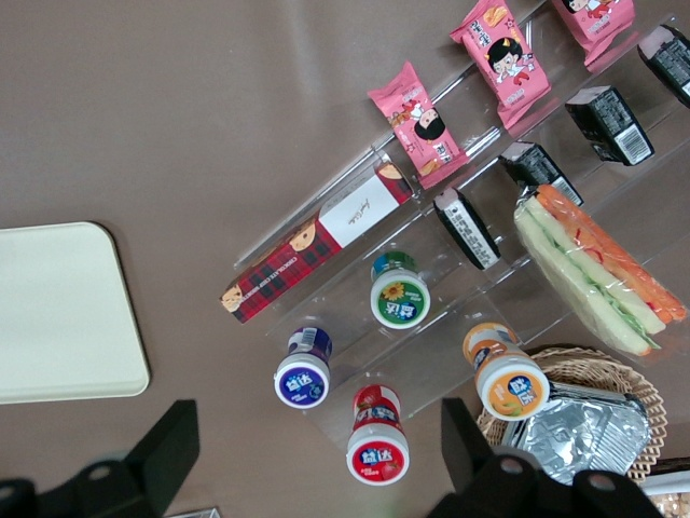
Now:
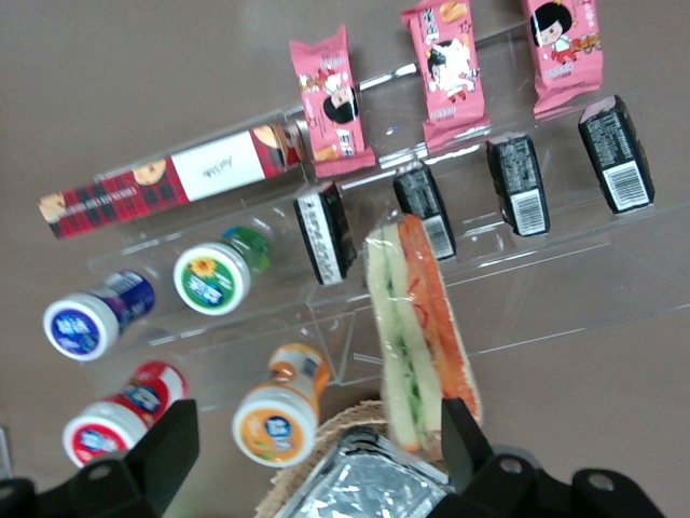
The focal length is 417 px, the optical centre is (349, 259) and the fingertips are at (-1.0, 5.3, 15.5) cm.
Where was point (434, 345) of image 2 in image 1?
[619, 272]
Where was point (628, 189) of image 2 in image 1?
out of view
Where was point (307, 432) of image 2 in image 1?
[543, 379]
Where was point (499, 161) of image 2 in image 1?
[594, 115]
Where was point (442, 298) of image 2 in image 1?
[604, 235]
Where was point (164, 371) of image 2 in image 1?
[380, 390]
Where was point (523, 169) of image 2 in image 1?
[617, 114]
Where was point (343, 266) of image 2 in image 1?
[495, 247]
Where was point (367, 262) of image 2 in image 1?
[525, 234]
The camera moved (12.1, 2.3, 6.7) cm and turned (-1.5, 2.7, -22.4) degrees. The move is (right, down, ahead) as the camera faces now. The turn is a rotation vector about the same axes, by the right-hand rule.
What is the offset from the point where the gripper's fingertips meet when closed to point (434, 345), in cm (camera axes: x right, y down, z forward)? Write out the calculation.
In image 1: (619, 272)
Lens distortion: small
With the camera's turn undone = (619, 272) rotated by (1.5, -2.7, 22.4) degrees = (569, 356)
Shift in x = 569 - 434 = 135 px
Pixels from centre = 569 - 349 = 220 px
Depth = (focal length * move right - pixels from centre * move ahead) / shift = (417 * 12.1 - 220 * 6.7) / 135 = (5045.7 - 1474) / 135 = 3571.7 / 135 = 26.5 cm
Right of the camera = (x - centre x) * depth / focal length = (434 - 349) * 26.5 / 417 = 5.4 cm
Down from the camera = (y - centre y) * depth / focal length = (345 - 259) * 26.5 / 417 = 5.5 cm
From the fingertips = (right, down, depth) - fingertips = (5.4, 5.5, 26.5) - (-1.0, 5.3, 15.5) = (6.4, 0.2, 11.0) cm
Would the fingertips close on that exact spot? no
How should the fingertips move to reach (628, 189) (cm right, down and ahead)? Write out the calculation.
In image 1: out of view, so can't triangulate
Depth by eye: about 29.0 cm
Right of the camera: about 19.6 cm
Down from the camera: about -4.9 cm
From the fingertips = (right, down, depth) - fingertips = (19.6, -4.9, 29.0) - (-1.0, 5.3, 15.5) = (20.6, -10.2, 13.5) cm
Would the fingertips close on that exact spot? no
